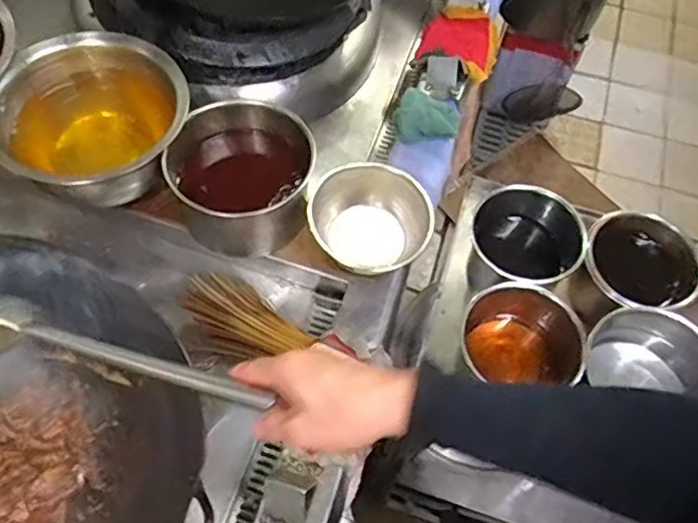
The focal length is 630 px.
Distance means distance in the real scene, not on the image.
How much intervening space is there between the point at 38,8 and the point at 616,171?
5.301 feet

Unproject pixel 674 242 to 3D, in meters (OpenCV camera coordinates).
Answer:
(0.448, -0.026, 0.873)

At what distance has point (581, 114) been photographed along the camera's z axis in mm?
2005

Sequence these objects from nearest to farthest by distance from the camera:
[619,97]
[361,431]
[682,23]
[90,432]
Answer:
[361,431], [90,432], [619,97], [682,23]

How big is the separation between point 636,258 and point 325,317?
44.7cm

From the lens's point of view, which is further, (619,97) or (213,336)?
(619,97)

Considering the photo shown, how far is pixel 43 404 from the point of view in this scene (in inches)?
29.23

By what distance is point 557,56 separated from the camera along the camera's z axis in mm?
1730

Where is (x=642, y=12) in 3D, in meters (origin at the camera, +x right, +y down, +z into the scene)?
(1.105, -0.940, 2.351)

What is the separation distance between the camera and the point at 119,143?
3.129 ft

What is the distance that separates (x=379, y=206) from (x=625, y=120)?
4.692 ft

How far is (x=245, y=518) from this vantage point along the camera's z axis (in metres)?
0.805

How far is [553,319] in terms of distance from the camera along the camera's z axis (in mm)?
849

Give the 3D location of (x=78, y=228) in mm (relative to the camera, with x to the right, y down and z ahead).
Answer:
(-420, -52, 984)

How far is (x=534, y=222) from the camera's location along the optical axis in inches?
36.69

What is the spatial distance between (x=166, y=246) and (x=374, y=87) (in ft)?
1.542

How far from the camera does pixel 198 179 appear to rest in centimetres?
86.1

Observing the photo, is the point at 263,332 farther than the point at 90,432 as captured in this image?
Yes

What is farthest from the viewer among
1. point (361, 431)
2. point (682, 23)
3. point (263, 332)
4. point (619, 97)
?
point (682, 23)

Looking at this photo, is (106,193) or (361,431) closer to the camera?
(361,431)

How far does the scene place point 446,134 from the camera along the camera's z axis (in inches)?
38.66

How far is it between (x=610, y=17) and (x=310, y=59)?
5.345 ft

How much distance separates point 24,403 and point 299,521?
1.124ft
